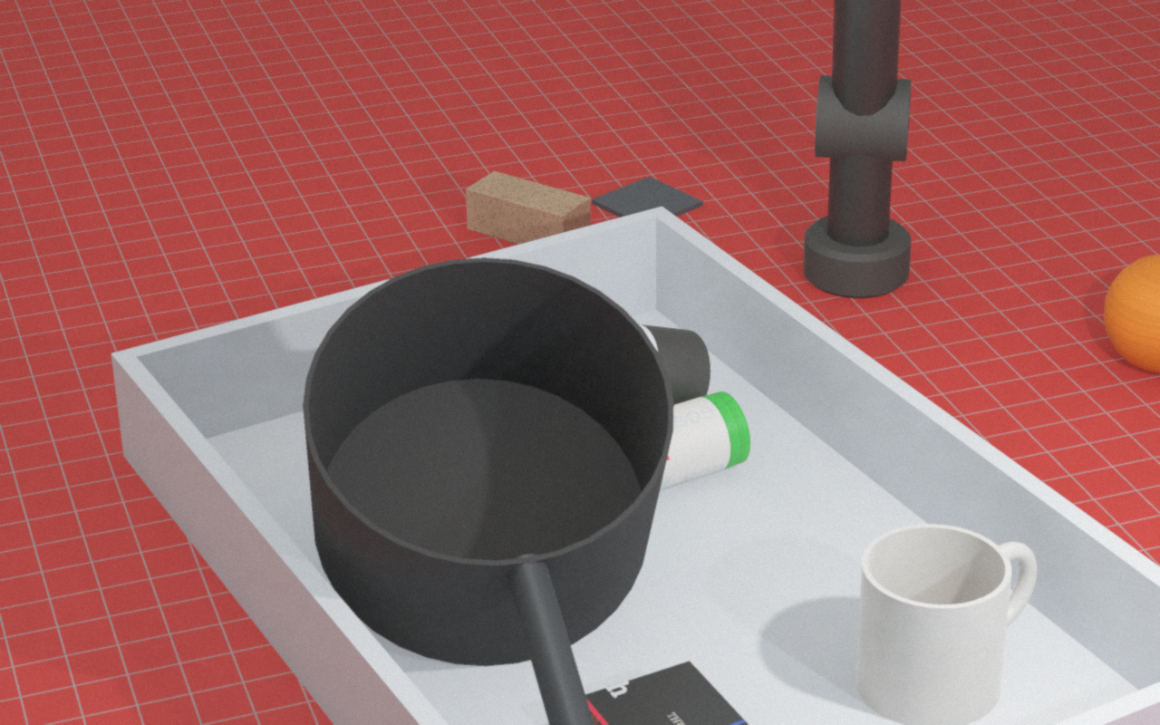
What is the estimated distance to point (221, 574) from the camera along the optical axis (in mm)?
1450

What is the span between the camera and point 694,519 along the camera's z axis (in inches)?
58.98

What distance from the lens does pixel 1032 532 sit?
139.6cm

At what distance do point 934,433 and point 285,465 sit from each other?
1.335ft

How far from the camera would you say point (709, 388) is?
1635 mm

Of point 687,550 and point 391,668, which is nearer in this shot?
point 391,668

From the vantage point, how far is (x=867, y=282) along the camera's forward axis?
1.736 meters

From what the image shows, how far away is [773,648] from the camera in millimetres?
1384

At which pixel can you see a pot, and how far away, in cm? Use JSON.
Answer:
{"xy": [487, 464], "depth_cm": 144.4}

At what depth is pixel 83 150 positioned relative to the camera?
198.1 cm

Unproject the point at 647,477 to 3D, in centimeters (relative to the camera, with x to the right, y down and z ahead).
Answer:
(3.9, 6.6, 141.7)

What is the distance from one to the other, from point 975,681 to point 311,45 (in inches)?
41.79

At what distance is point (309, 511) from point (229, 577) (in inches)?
3.56

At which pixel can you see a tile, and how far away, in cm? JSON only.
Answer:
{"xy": [646, 198], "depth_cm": 188.2}

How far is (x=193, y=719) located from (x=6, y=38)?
1.019m

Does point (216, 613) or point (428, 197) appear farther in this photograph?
point (428, 197)

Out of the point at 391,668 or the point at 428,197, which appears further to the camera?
the point at 428,197

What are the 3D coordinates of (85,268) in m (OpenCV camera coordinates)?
(-0.360, -0.068, 1.803)

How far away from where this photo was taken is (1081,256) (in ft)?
5.896
